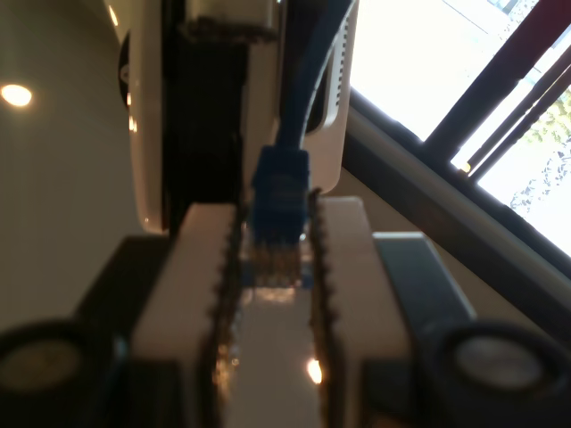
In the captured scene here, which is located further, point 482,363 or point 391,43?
point 391,43

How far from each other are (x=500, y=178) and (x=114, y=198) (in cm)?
156.7

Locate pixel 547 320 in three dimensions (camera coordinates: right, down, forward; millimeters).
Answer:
(893, 349, 1855)

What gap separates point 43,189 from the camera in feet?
5.958

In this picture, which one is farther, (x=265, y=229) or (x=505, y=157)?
(x=505, y=157)

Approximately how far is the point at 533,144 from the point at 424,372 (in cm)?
254.3

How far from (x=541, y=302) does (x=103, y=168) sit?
158.0 centimetres

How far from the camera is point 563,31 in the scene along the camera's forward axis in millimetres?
2097

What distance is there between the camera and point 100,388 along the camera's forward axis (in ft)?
0.215

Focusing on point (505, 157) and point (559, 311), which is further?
point (505, 157)

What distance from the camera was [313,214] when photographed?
12.1 cm

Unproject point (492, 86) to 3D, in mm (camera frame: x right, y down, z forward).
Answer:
(859, -536, 2246)

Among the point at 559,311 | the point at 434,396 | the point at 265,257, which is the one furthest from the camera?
the point at 559,311

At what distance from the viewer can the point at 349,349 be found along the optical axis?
0.077m

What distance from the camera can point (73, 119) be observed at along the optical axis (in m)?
1.959

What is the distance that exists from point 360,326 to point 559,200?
252.7 cm

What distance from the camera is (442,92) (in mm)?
2411

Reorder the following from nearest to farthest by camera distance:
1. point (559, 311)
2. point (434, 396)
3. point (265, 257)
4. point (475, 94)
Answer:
point (434, 396) < point (265, 257) < point (559, 311) < point (475, 94)

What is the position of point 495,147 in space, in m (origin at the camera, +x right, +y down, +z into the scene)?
(0.887, -0.292, 2.286)

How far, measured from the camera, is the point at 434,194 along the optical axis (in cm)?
193.7

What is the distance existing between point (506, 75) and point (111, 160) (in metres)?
1.593

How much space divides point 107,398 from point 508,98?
97.32 inches

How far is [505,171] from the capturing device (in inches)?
91.31
